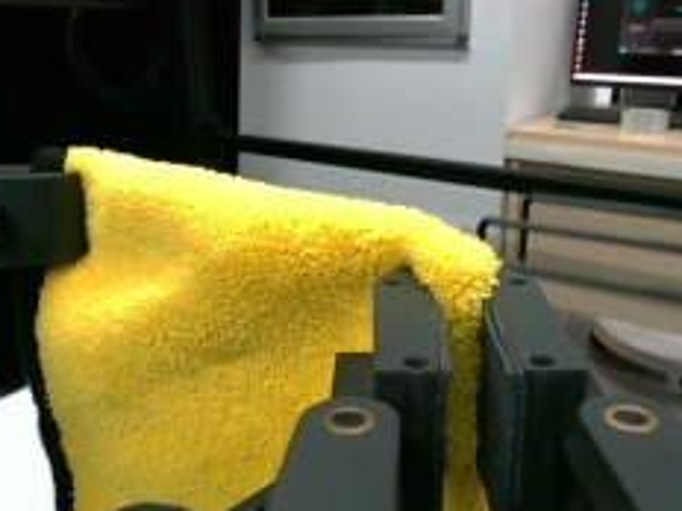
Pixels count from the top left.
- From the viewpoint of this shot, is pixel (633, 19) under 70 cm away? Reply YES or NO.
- NO
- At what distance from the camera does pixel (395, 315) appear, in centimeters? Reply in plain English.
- Pixel (395, 315) has a depth from the camera of 9.0 cm.
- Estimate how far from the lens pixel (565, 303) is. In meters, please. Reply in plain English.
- Looking through the camera, pixel (565, 303) is about 1.510 m away.
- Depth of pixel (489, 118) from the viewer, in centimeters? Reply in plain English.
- The distance from the camera to pixel (489, 118) is 145.2 cm.
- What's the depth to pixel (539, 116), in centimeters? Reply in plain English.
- The camera is separated from pixel (539, 116) by 160.1 cm.
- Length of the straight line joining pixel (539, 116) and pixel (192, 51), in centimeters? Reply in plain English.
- Pixel (539, 116) and pixel (192, 51) sit about 86.3 cm from each other.
